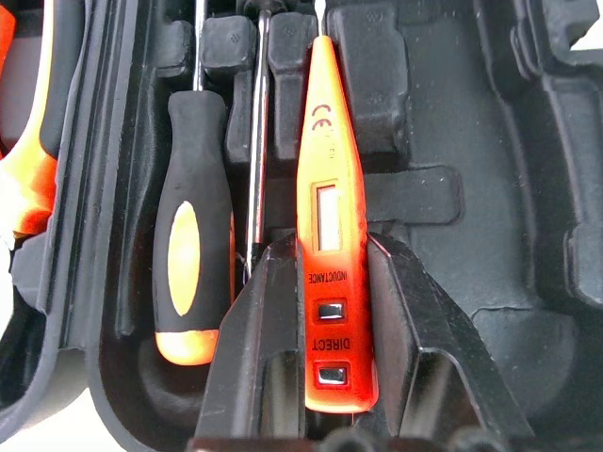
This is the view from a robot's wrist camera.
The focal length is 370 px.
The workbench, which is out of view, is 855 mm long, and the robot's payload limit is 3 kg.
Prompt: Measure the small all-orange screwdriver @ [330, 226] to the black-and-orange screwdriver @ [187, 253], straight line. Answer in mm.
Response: 41 millimeters

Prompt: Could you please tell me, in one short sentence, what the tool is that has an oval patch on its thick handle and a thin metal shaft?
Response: It is a screwdriver.

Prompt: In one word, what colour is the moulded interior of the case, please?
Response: Black

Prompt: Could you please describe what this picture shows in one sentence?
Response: A gripper holds an orange voltage tester with a screwdriver-like tip over a black moulded tool case that also holds a black-and-orange screwdriver and other tools.

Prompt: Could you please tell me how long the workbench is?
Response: 855 mm

